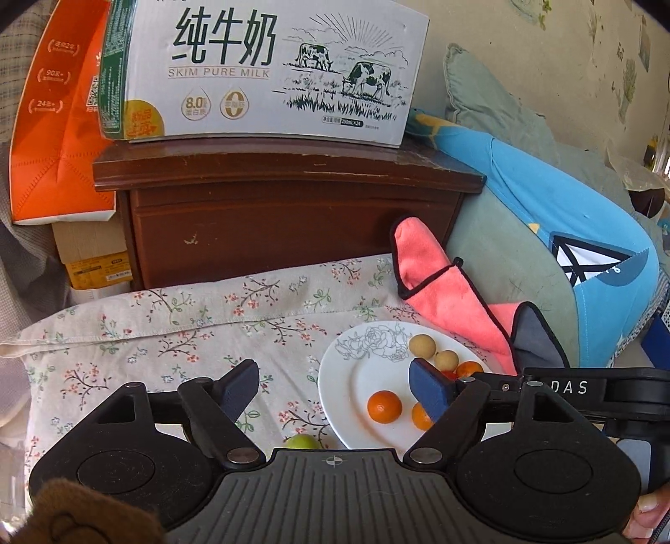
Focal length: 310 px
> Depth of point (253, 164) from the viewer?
Estimated at 26 centimetres.
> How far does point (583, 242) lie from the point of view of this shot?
Close to 28 centimetres.
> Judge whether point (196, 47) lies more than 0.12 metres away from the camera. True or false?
True.
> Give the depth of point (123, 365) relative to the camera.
About 25 centimetres.
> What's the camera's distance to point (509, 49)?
It's roughly 66 centimetres from the lens.
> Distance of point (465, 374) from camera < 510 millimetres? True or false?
True.
